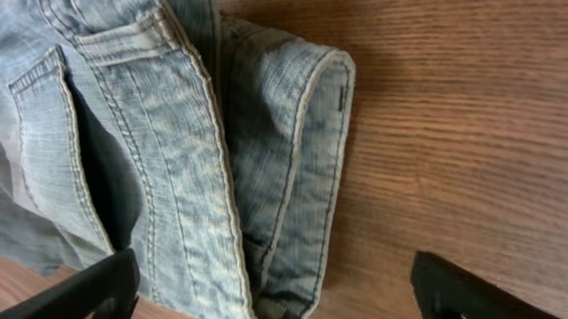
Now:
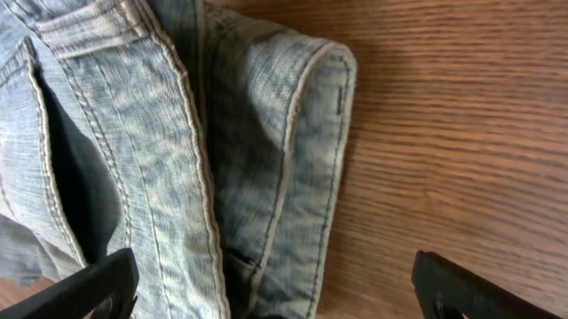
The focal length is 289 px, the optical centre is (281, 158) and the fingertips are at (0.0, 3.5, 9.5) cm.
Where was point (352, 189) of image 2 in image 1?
[353, 176]
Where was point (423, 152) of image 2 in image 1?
[414, 143]
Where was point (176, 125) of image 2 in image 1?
[201, 123]
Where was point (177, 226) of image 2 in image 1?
[200, 211]
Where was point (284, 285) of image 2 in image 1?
[293, 264]
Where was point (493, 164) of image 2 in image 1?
[473, 152]
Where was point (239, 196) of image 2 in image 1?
[252, 185]
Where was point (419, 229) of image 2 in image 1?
[411, 211]
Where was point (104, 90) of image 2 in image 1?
[132, 93]
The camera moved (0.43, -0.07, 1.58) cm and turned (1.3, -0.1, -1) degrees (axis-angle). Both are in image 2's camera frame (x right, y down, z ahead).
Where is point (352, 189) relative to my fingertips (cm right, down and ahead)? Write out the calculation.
In image 1: (353, 176)
Lens distortion: small
Without the rotation = (353, 176) rotated by (-1.3, 0.1, 1) degrees = (353, 184)
Parallax in y = 184 - 189 = -5 px, too small to triangulate
Depth by eye ≈ 12.2 cm
Right of the camera = (x - centre x) × depth / focal length = (352 - 281) × 12.2 / 289 = 3.0 cm
Down from the camera = (y - centre y) × depth / focal length = (189 - 158) × 12.2 / 289 = 1.3 cm
From the fingertips = (right, down, depth) - fingertips = (3.0, 1.3, 12.2) - (0.0, 3.5, 9.5) = (3.0, -2.2, 2.7) cm
If I closed now, would that point be between the fingertips? no
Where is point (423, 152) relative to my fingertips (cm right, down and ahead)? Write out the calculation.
In image 1: (414, 143)
Lens distortion: small
Without the rotation = (414, 143) rotated by (-1.3, 0.1, 1) degrees = (415, 152)
Parallax in x = 415 - 423 = -8 px, too small to triangulate
Depth by eye ≈ 10.7 cm
Right of the camera = (x - centre x) × depth / focal length = (423 - 281) × 10.7 / 289 = 5.3 cm
Down from the camera = (y - centre y) × depth / focal length = (152 - 158) × 10.7 / 289 = -0.2 cm
From the fingertips = (right, down, depth) - fingertips = (5.3, -0.2, 10.7) - (0.0, 3.5, 9.5) = (5.3, -3.7, 1.2) cm
If I closed now, would that point be between the fingertips? no
